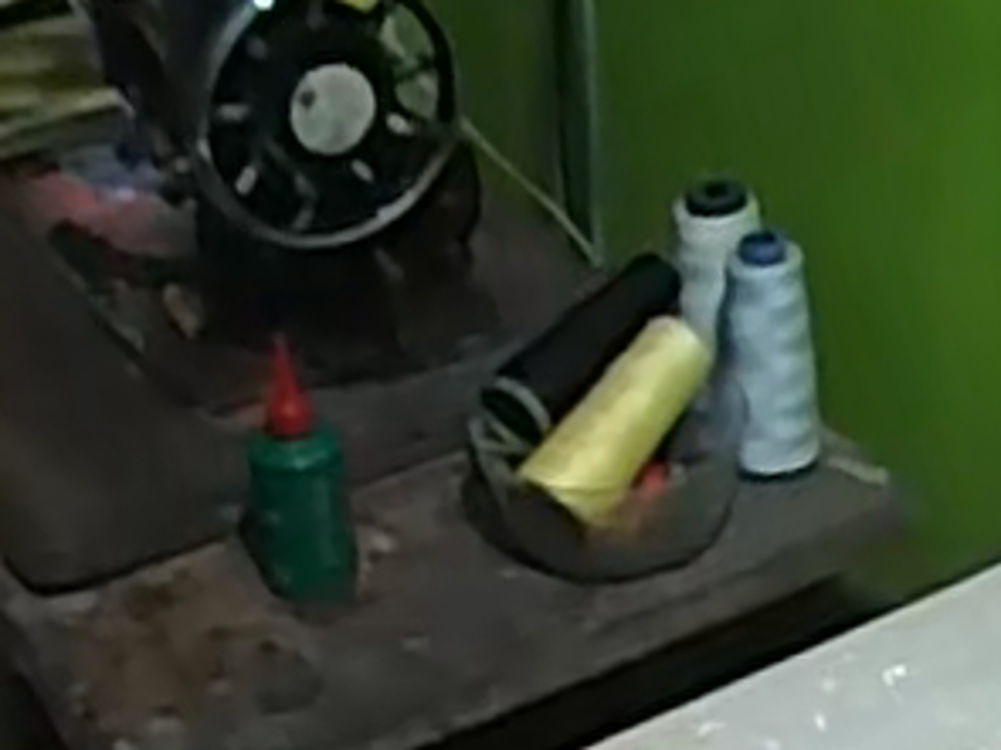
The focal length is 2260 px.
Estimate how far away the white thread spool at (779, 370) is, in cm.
104.1
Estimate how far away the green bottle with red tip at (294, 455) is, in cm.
99.6
